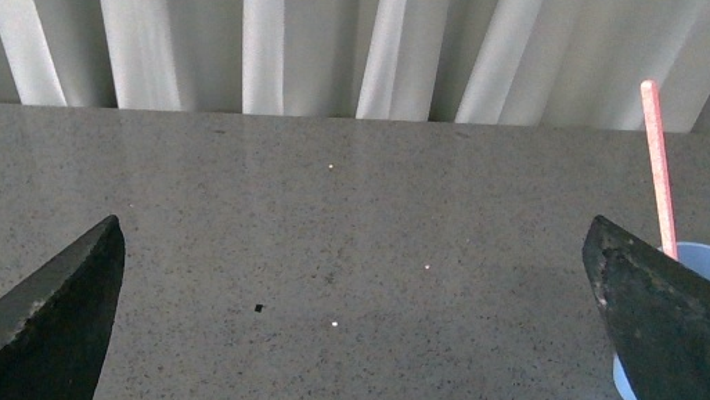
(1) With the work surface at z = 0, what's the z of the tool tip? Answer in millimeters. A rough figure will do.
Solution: I'd estimate 273mm.
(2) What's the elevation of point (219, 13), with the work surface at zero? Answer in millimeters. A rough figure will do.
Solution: Its height is 116mm.
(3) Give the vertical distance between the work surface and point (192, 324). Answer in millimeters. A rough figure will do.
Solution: Its height is 0mm.
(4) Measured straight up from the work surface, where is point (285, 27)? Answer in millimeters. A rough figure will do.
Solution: It's 120mm up.
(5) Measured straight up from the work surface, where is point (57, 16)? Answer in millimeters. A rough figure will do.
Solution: It's 117mm up.
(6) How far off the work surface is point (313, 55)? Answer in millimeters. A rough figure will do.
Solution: It's 79mm up.
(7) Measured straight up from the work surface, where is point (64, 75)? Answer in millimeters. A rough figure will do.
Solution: Its height is 46mm.
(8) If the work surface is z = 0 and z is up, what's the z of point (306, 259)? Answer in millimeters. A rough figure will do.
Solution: Its height is 0mm.
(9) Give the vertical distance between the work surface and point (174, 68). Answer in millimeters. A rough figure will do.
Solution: It's 60mm up.
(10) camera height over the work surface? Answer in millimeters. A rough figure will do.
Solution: It's 345mm up.
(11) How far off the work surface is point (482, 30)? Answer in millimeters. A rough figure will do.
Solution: Its height is 112mm.
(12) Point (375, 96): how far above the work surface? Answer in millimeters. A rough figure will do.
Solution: Its height is 34mm.
